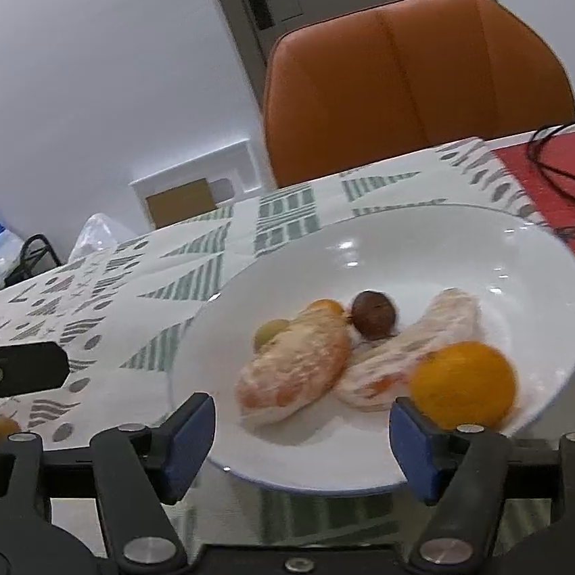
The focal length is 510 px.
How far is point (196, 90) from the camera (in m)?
1.624
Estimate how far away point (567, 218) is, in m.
0.323
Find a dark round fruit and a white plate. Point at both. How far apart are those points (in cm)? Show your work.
Dark round fruit: at (373, 312), depth: about 26.2 cm
White plate: at (534, 293), depth: about 22.7 cm
Gap across the image: about 7.7 cm
Depth gap = 26.2 - 22.7 = 3.5 cm
Straight-line distance = sqrt(gap across the image^2 + depth gap^2) = sqrt(7.7^2 + 3.5^2) = 8.5 cm
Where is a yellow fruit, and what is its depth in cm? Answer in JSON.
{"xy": [467, 382], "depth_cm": 17.5}
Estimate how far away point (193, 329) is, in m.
0.277
